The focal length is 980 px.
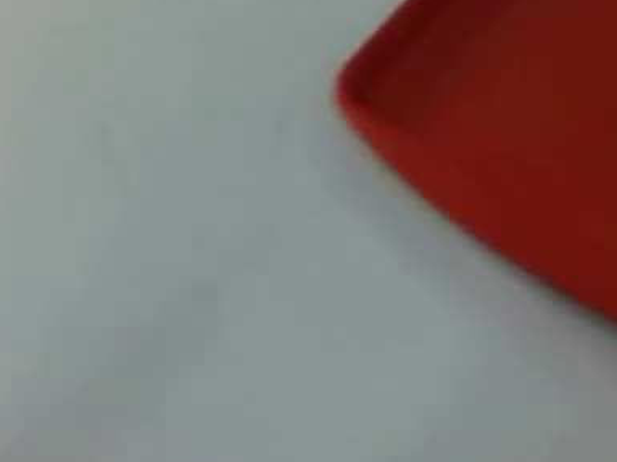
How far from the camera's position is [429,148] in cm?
43.8

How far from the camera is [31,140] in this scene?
0.464m

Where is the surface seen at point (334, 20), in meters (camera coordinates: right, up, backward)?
(0.012, 0.103, -0.487)

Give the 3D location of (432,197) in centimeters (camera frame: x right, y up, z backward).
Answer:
(5.1, 1.4, -41.4)

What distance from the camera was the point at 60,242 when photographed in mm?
433

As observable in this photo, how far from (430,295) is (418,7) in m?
0.145

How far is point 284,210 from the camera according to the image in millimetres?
432

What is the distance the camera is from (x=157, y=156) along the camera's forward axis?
453mm

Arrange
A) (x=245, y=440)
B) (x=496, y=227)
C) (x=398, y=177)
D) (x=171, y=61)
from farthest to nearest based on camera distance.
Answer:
(x=171, y=61) > (x=398, y=177) > (x=496, y=227) > (x=245, y=440)

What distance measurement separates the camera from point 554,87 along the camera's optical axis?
45.2 centimetres

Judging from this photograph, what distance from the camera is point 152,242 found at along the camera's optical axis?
429 mm

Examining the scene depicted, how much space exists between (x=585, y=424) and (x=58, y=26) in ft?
1.042

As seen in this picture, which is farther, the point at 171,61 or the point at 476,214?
the point at 171,61

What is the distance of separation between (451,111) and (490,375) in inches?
5.05

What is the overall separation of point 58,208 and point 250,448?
0.148 metres

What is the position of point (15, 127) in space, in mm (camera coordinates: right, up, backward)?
(-141, 50, -469)

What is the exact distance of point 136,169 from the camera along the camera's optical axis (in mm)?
450

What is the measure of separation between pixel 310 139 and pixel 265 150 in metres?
0.021

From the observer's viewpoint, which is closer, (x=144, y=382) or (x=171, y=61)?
(x=144, y=382)

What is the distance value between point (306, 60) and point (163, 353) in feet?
0.536

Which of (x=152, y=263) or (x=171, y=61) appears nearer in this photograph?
(x=152, y=263)

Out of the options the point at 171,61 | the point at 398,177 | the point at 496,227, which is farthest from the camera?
the point at 171,61

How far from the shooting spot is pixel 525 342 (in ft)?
1.281
